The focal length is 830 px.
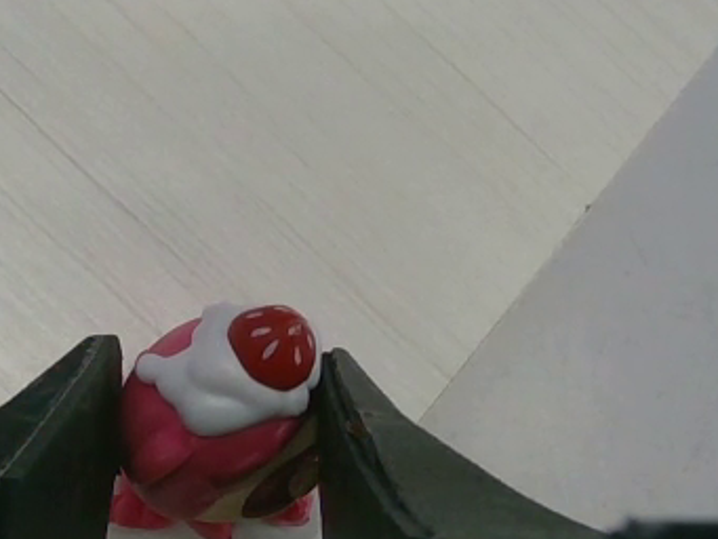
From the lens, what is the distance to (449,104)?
0.216 m

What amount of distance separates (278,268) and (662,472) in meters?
0.500

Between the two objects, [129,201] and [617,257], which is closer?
[129,201]

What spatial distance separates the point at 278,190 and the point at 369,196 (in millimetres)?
22

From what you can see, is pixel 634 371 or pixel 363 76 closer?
pixel 363 76

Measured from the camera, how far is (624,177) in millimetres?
668

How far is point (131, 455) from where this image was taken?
0.421 feet

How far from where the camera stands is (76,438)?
0.103 m

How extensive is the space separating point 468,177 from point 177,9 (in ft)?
0.271

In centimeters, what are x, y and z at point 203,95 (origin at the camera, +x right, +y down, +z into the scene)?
(-3.7, -4.1, 19.4)

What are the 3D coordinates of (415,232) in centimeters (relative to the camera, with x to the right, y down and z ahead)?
(1.3, -0.9, 20.3)

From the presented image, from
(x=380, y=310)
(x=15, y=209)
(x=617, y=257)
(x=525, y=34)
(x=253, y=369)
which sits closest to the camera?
(x=253, y=369)

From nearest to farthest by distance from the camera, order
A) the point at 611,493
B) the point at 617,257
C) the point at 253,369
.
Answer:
the point at 253,369
the point at 611,493
the point at 617,257

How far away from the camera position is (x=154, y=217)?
0.183 m

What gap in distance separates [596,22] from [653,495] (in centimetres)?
45.2

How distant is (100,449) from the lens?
11.9cm

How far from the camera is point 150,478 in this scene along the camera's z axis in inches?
4.99

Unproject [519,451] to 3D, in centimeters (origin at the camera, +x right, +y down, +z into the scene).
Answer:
(10.6, 12.3, 58.0)

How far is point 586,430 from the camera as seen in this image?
60.0 centimetres

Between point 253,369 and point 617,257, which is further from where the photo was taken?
point 617,257

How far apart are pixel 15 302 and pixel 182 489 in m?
0.066

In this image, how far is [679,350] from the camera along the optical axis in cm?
64.3

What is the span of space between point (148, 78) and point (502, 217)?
0.304 feet
